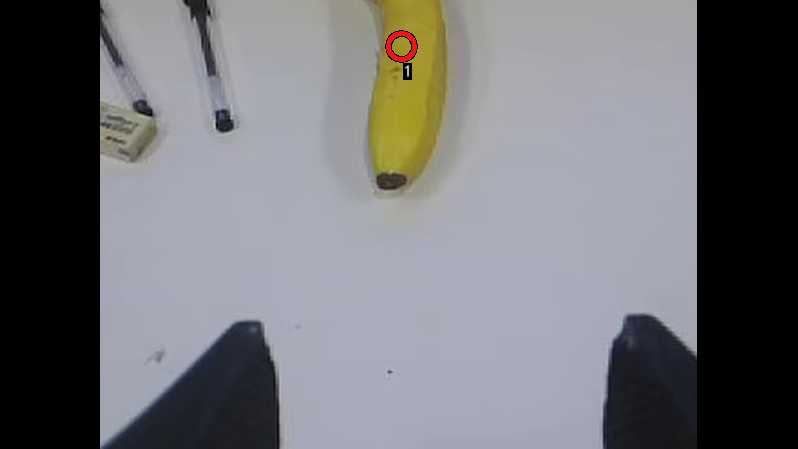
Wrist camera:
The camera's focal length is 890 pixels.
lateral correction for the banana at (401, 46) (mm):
left: 11
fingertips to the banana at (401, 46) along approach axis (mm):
309
